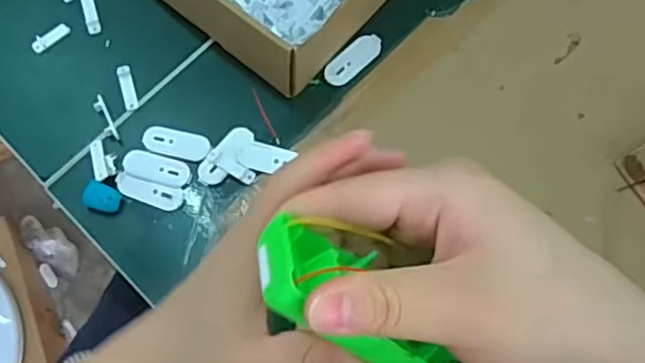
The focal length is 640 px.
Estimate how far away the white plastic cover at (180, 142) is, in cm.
46.1
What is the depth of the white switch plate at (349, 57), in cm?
47.6
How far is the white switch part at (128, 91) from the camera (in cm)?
47.9
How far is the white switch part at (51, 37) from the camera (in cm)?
49.8
